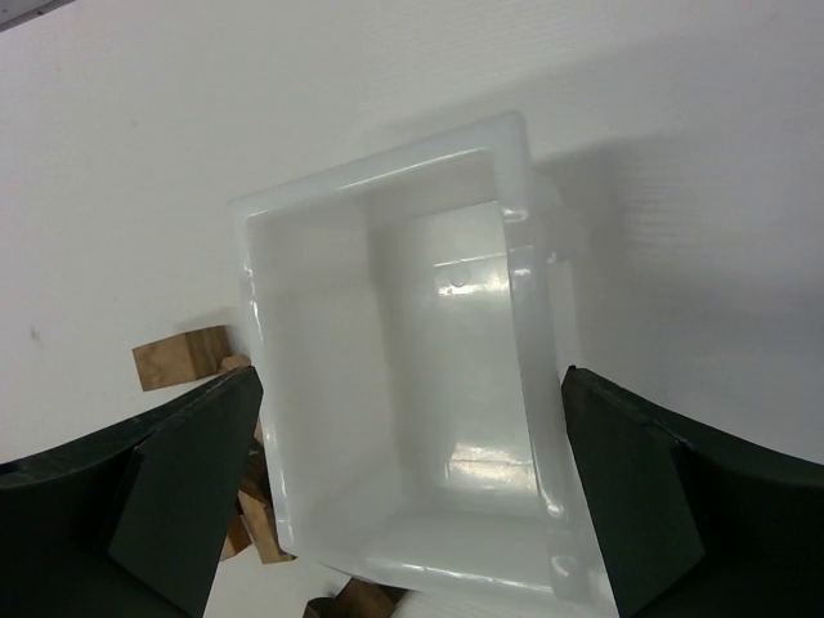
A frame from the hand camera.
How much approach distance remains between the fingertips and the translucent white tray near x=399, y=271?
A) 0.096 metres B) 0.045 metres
A

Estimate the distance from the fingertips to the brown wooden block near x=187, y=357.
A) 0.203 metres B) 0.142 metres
A

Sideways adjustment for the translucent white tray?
0.005 metres to the left

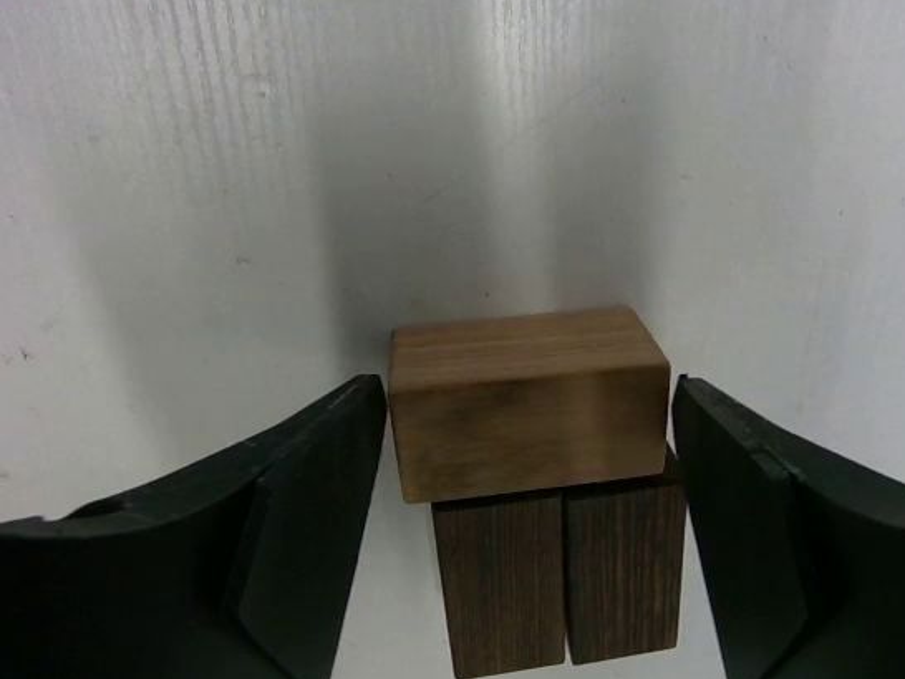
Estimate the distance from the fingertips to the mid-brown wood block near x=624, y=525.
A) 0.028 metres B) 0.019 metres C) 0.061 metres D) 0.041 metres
D

